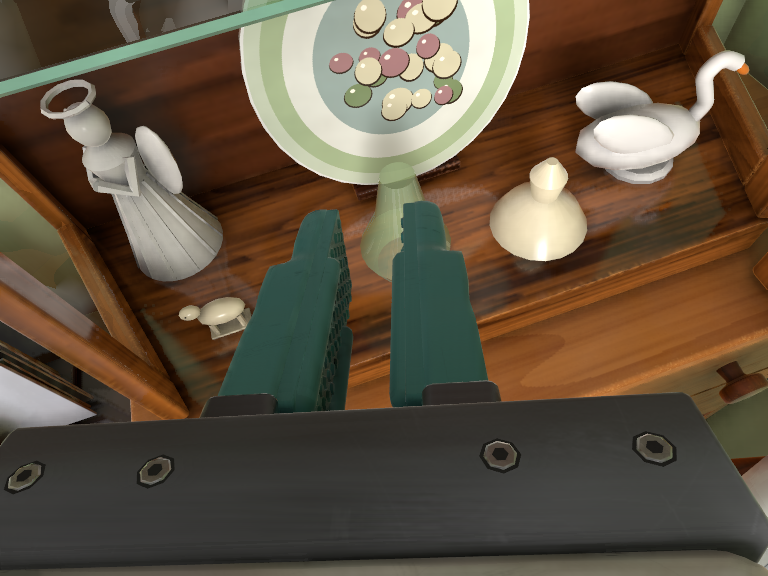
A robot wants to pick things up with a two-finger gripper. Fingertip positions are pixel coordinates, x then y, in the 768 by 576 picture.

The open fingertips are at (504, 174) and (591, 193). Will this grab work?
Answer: Yes

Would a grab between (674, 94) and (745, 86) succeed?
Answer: Yes

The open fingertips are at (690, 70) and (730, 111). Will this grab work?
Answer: No

